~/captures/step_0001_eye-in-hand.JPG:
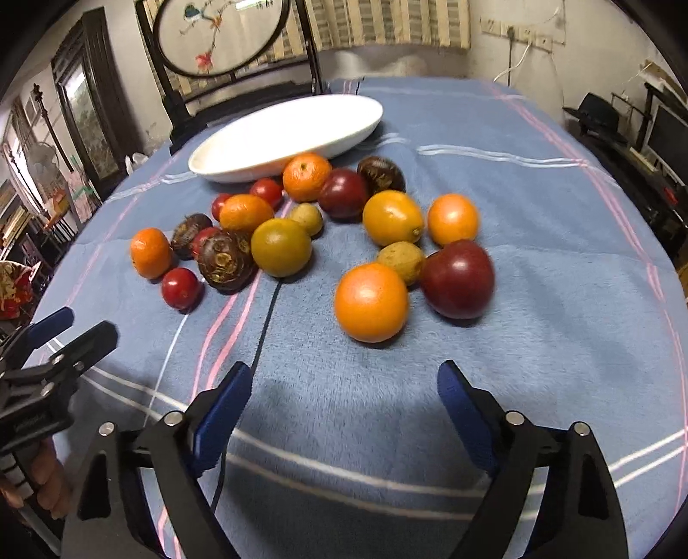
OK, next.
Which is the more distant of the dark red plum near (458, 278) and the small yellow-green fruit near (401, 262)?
The small yellow-green fruit
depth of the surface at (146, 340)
15.9 centimetres
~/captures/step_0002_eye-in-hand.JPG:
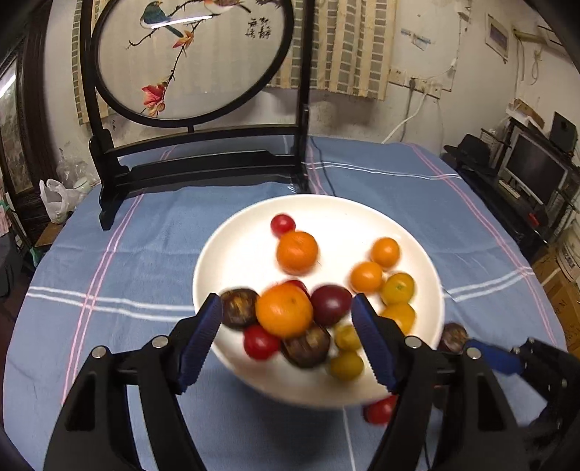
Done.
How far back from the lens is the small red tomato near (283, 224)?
27.0 centimetres
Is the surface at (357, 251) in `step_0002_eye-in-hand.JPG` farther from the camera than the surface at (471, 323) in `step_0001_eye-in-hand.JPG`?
Yes
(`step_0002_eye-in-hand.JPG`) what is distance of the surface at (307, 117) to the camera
30.5 centimetres
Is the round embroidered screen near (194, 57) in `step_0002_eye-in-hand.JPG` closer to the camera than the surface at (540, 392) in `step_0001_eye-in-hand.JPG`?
No
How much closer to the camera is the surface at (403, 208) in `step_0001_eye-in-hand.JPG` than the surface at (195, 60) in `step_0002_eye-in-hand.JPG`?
7.1 centimetres
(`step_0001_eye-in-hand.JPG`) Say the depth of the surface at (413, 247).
14.4 centimetres
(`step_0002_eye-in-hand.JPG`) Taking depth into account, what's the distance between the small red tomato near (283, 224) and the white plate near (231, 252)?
7.0 centimetres
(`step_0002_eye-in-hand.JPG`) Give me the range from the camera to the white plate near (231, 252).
24.7 centimetres
